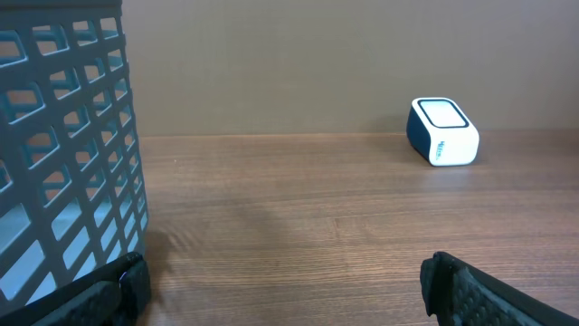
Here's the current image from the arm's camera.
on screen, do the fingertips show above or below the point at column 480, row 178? below
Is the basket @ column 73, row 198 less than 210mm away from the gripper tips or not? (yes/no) yes
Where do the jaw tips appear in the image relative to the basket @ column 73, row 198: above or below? below
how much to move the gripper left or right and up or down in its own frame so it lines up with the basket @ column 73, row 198 129mm to the left; 23mm down
